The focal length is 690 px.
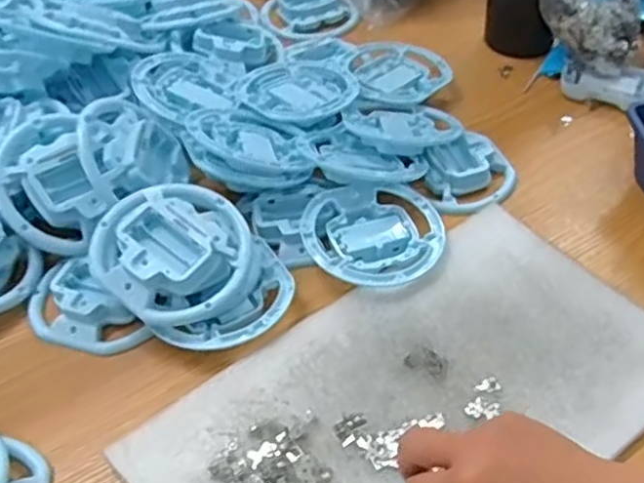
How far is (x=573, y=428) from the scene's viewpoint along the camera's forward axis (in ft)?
1.346

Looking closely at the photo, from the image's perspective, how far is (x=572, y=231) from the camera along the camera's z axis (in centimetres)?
54.6

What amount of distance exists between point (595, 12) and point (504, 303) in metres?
0.322

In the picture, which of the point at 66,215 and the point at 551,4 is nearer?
the point at 66,215

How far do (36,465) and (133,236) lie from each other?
0.154m

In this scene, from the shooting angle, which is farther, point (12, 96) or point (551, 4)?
point (551, 4)

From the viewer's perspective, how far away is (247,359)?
47.1 centimetres

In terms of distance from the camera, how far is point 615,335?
0.455m

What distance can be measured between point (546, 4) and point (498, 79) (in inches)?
3.16

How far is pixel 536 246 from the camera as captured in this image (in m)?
0.520

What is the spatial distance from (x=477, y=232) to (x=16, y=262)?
13.60 inches

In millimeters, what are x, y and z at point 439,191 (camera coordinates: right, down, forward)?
(98, -40, 572)

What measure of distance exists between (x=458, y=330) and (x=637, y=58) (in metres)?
0.422

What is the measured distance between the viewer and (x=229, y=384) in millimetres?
457

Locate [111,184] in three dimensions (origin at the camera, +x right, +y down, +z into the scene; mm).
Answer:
(-146, -37, 528)

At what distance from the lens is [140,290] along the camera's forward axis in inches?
18.63

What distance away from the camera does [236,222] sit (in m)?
0.503

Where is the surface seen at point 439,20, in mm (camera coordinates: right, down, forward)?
(130, -235, 769)

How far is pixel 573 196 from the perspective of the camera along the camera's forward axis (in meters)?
0.571

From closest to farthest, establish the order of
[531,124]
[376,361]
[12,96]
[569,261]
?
[376,361]
[569,261]
[12,96]
[531,124]

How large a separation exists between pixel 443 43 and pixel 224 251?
0.378 m

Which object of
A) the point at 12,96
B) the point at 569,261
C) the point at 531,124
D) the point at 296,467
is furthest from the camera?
the point at 531,124

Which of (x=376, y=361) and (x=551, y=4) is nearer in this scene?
(x=376, y=361)
